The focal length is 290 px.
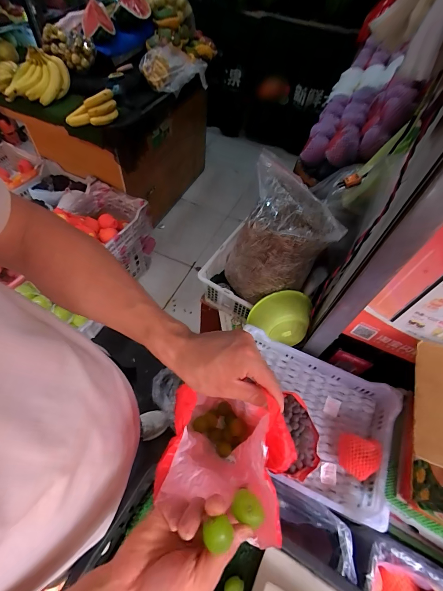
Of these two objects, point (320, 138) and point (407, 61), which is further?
point (320, 138)

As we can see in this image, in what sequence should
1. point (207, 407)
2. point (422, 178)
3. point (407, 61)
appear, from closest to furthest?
point (407, 61), point (422, 178), point (207, 407)

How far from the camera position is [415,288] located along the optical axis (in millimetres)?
586

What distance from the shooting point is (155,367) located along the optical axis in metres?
1.436

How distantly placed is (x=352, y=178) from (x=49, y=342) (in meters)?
0.805

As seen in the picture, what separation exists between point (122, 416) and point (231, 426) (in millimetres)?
280

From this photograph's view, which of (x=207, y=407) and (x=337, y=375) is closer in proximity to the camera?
(x=207, y=407)

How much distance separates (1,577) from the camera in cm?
25.8

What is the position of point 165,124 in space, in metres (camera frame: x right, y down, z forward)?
(-0.341, -1.045, 1.775)

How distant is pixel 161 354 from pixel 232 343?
79 millimetres

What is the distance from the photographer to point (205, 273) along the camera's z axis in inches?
37.60

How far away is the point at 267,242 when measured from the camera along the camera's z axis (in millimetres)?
741

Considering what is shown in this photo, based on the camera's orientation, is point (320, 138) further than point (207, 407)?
Yes

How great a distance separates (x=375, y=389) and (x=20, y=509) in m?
0.817

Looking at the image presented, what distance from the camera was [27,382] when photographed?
245mm

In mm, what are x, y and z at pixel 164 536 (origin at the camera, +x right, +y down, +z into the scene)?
(-55, 233, 280)

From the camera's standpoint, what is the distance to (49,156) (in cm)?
175.7

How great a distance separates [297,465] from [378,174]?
766mm

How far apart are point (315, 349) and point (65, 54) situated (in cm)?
178.5

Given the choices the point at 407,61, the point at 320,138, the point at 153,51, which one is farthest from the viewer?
the point at 153,51

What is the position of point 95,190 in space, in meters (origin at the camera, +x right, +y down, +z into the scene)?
(-0.727, -0.603, 1.671)

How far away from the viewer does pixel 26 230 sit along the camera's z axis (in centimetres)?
32.2

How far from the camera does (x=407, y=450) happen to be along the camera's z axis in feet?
2.300
